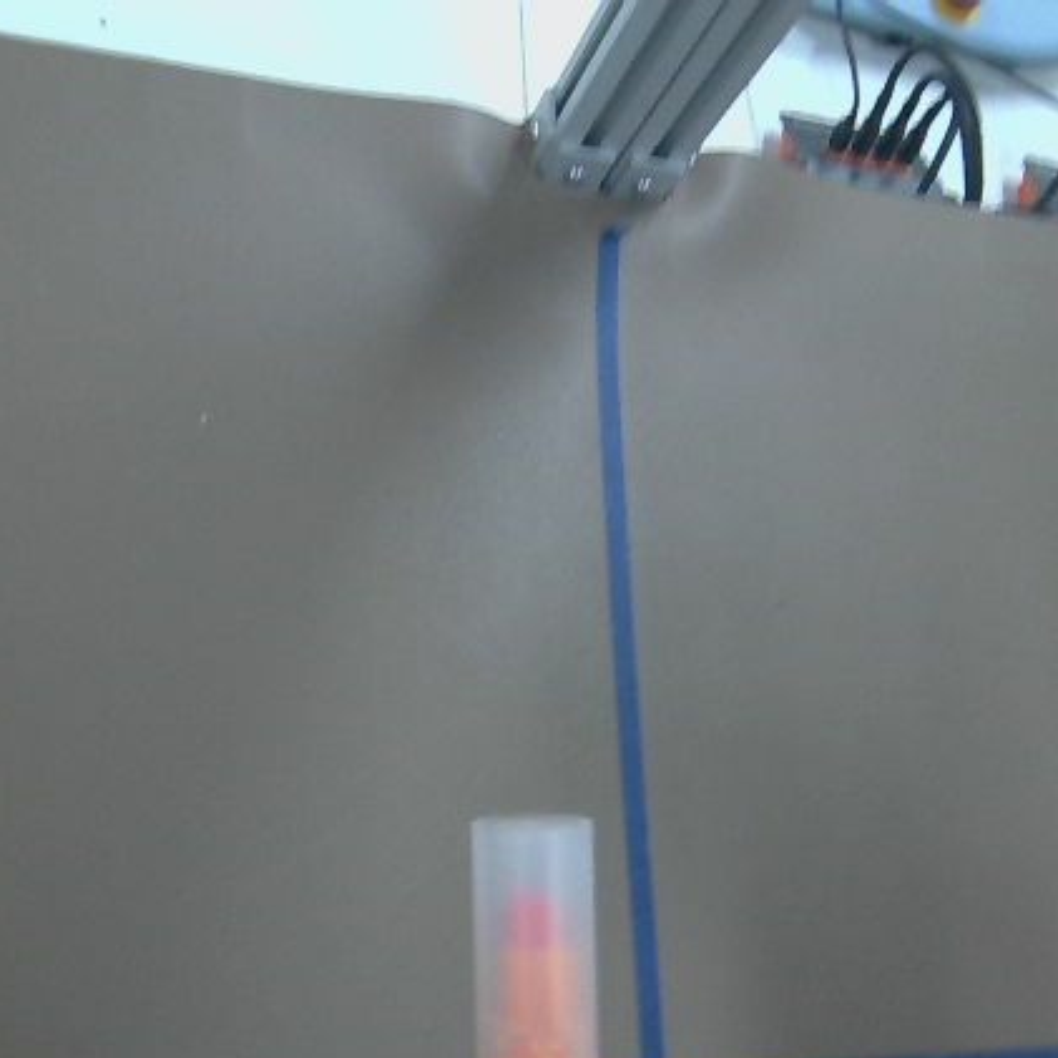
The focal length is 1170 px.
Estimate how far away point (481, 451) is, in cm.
47.8
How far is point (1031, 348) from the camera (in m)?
0.578
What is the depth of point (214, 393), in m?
0.451
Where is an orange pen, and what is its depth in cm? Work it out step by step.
Position in the image: (534, 860)
Edges: (478, 1012), (593, 1010)
Size in the image = sqrt((593 - 478)^2 + (1012 - 1010)^2) = 115 px
Real size: about 1.6 cm
Distance from the camera = focal length * real size / size in the image = 1170 * 1.6 / 115 = 16.3 cm
